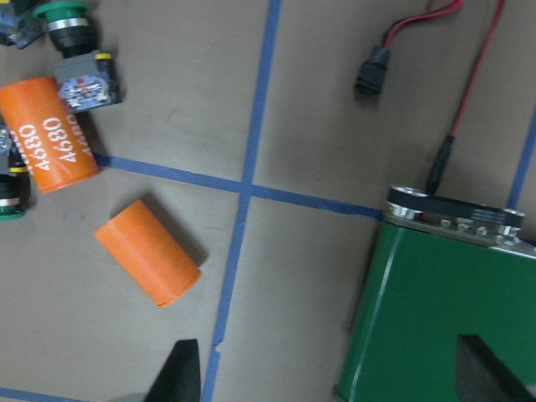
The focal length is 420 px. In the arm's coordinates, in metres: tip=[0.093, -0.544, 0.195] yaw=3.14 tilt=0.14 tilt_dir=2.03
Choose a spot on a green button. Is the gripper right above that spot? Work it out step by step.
Green button: pixel (65, 23)
Spot straight below the gripper: (290, 208)
Offset right in the picture ≈ -0.166 m
Offset up in the picture ≈ 0.150 m
Picture right, in the arm's axes = (cos(yaw), sin(yaw)) = (cos(3.14), sin(3.14)) = (-1.000, 0.002)
Picture up, in the arm's axes = (-sin(yaw), cos(yaw)) = (-0.002, -1.000)
Move = offset right · picture right + offset up · picture up = -0.166 · (-1.000, 0.002) + 0.150 · (-0.002, -1.000) = (0.166, -0.150) m
Goal = tip + move = (0.093, -0.544) + (0.166, -0.150) = (0.259, -0.694) m
Distance to move = √(0.166² + (-0.150)²) = 0.224 m
Lined up (within 0.02 m)? 0.224 ≥ 0.02, so no
